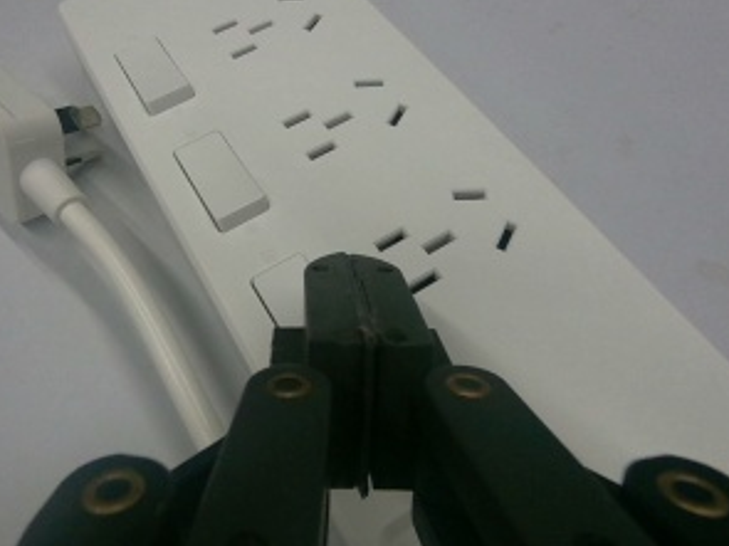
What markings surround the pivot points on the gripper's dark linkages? Brass-coloured rings
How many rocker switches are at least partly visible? Three
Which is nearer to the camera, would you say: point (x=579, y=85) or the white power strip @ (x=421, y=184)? the white power strip @ (x=421, y=184)
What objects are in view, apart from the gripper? A white power strip and a white plug with its cable
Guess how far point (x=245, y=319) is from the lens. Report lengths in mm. approximately 114 millimeters
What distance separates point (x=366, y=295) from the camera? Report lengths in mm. approximately 87 millimeters
